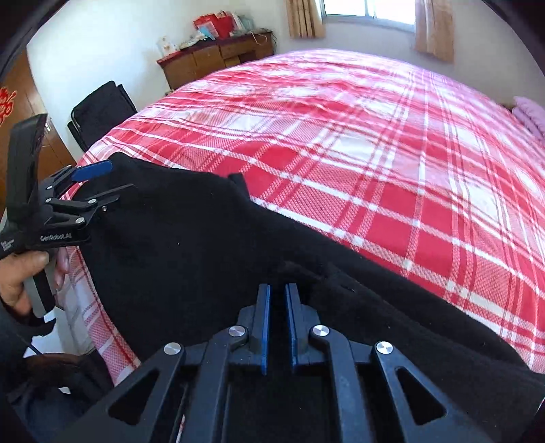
Please tell me the depth of the spot at [267, 291] as seen from the camera. Use millimetres.

Approx. 107 mm.

Does this frame include the pants? (Y/N)

Y.

